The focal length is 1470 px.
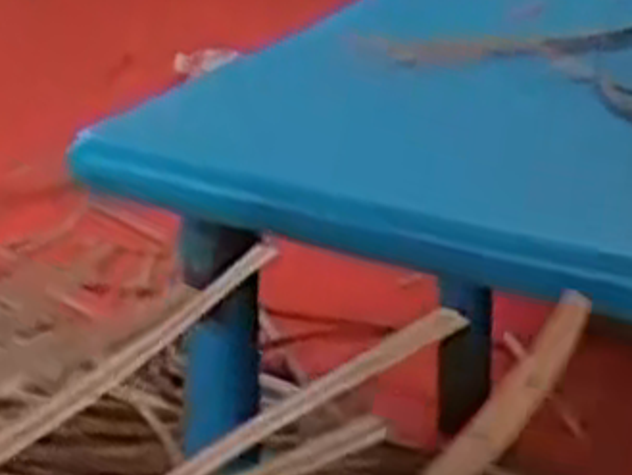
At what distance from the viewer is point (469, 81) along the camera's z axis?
3.555ft

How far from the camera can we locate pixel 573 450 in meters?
1.413

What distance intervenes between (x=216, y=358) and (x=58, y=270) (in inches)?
31.44

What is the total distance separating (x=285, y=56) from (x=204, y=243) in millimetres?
167

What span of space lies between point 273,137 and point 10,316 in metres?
0.778

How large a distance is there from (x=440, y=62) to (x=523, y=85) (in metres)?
0.064

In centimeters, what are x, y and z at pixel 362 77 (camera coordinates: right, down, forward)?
(3.5, -12.0, 111.0)

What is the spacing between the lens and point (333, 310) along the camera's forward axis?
165.7 centimetres

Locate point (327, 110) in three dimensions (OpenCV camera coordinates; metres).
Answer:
(0.009, -0.097, 1.132)

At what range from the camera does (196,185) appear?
3.233 ft

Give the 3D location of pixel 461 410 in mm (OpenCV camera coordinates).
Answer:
(158, 188, 1595)

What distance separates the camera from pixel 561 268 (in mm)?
848

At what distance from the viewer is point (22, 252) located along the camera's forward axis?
1.943 m

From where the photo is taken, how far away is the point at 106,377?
66.04 inches

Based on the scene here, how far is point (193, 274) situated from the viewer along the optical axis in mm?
1059

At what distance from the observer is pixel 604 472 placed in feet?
4.670
